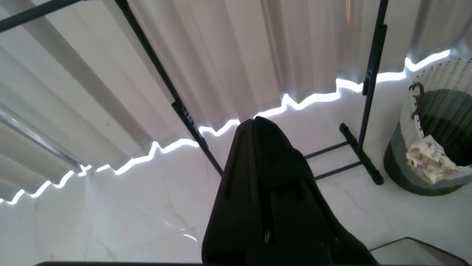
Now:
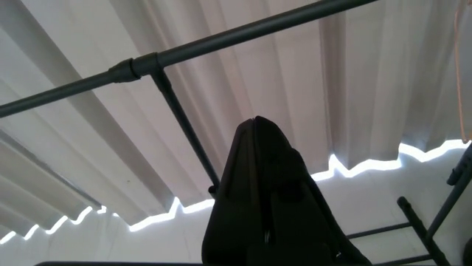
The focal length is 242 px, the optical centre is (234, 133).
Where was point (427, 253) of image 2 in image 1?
[358, 160]
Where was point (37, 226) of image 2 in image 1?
[22, 191]
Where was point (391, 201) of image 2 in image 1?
[333, 127]
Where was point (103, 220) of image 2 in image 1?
[86, 179]
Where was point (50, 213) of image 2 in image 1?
[32, 178]
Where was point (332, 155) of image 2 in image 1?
[285, 94]
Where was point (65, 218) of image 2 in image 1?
[48, 182]
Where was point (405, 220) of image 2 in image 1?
[344, 140]
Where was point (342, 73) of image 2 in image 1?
[281, 13]
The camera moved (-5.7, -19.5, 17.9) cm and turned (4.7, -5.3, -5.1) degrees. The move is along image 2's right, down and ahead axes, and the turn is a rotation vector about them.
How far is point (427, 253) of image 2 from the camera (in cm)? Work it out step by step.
Same point in image 1: (358, 160)
Lens distortion: small
With the camera's turn undone = (358, 160) rotated by (-4.7, 5.3, 5.1) degrees = (386, 195)
Shift in y = 195 - 253 = -58 px
Pixels from centre = 195 - 133 = 62 px
Depth = (focal length * move down - pixels from centre * move ahead) / shift = (242 * (-19.5) - 62 * 17.9) / (-58) = (-4719 - 1109.8) / (-58) = -5828.8 / (-58) = 100.5 cm
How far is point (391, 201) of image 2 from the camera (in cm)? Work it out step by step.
Same point in image 1: (333, 127)
Lens distortion: small
With the camera's turn undone = (333, 127) rotated by (-4.7, 5.3, 5.1) degrees = (360, 157)
Shift in y = 157 - 201 = -44 px
Pixels from centre = 157 - 133 = 24 px
Depth = (focal length * move down - pixels from centre * move ahead) / shift = (242 * (-19.5) - 24 * 17.9) / (-44) = (-4719 - 429.6) / (-44) = -5148.6 / (-44) = 117.0 cm
